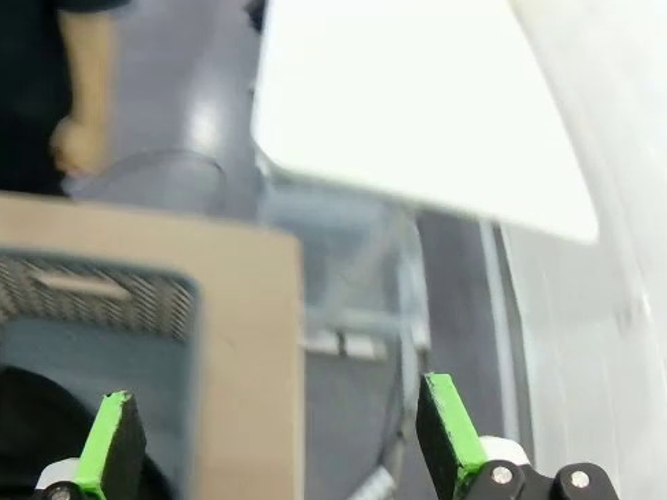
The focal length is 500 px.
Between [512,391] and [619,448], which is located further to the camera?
[512,391]

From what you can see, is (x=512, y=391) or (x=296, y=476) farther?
(x=512, y=391)

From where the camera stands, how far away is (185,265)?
530mm

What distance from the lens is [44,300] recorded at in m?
0.415

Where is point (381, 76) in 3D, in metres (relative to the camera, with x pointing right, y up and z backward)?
(0.082, 0.290, -0.798)

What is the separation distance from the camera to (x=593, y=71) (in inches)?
57.27

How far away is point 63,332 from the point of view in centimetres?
44.6

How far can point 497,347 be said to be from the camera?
1.683 meters

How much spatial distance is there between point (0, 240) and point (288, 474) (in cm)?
40.2

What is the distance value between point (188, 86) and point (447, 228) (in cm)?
115.8

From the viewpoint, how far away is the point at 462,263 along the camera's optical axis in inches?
71.88

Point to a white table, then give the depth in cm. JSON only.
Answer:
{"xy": [414, 80], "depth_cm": 82.0}

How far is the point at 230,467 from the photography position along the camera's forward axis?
0.440 metres

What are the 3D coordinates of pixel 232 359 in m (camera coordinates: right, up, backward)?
(-0.103, -0.112, -0.495)

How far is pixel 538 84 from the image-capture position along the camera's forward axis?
96.8 centimetres

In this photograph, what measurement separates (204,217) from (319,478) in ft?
2.929

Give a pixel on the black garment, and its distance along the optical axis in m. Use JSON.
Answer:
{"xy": [23, 436], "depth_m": 0.364}

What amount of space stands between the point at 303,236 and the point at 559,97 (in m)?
1.052
